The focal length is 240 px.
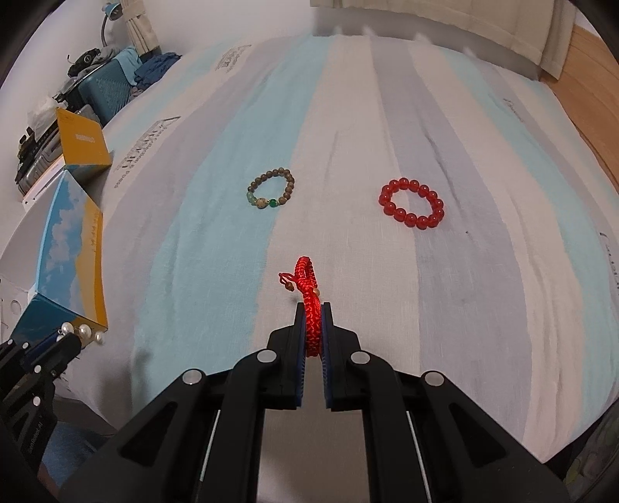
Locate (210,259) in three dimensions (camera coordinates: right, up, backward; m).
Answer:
(-0.114, -0.007, -0.240)

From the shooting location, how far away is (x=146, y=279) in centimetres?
23.0

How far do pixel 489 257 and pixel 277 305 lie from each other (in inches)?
9.51

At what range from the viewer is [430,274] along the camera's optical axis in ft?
0.723

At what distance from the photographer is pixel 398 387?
58mm

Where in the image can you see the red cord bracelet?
(310, 297)

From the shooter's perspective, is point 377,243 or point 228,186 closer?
point 377,243

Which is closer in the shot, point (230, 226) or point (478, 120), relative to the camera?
point (230, 226)

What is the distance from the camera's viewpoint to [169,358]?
191 millimetres

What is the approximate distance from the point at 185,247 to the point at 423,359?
0.904 ft

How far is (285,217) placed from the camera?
0.259 m

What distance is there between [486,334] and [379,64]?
74.9 cm

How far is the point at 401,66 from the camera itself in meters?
0.538

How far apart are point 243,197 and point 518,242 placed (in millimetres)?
367

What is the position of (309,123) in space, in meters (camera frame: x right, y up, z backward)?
(-0.011, 0.222, -0.367)

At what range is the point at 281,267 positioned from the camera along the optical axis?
0.230m

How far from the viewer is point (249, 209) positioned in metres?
0.269

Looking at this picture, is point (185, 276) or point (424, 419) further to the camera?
point (185, 276)
